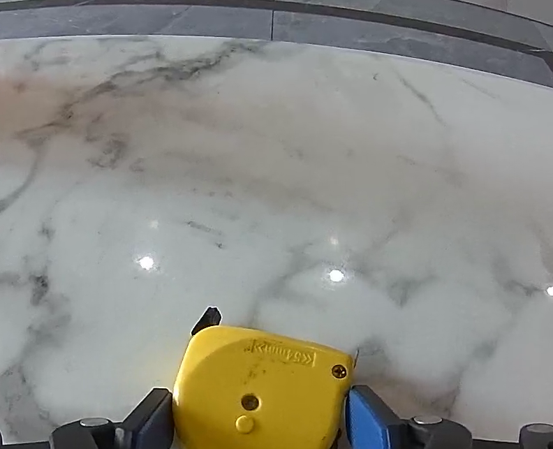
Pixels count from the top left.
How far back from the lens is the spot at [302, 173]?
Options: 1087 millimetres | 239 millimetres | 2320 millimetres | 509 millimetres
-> 239 millimetres
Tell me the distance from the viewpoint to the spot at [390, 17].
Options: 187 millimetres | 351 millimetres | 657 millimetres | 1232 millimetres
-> 1232 millimetres
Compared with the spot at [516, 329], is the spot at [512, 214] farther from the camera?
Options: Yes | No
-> Yes
